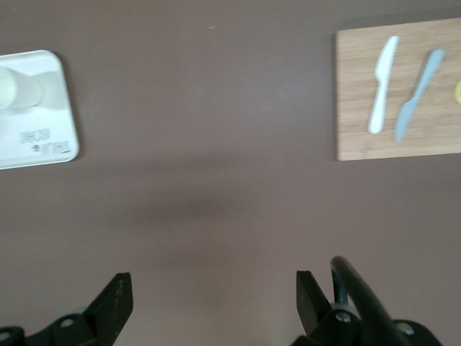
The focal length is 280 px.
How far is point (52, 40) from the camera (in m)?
0.54
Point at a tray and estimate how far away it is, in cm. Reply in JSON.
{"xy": [43, 144], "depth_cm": 57.8}
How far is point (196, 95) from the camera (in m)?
0.55
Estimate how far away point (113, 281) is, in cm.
13.6
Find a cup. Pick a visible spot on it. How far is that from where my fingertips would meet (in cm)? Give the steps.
Where the fingertips would meet: at (213, 275), depth ≈ 16.4 cm
Cup: at (18, 89), depth ≈ 53.9 cm
Ahead = object depth - fingertip depth = 53.9 - 16.4 = 37.5 cm
Right of the fingertips ≈ -40.7 cm
Down from the fingertips ≈ -22.5 cm
Total distance = √(ahead² + right² + down²) = √(37.5² + (-40.7)² + (-22.5)²) = 59.7 cm
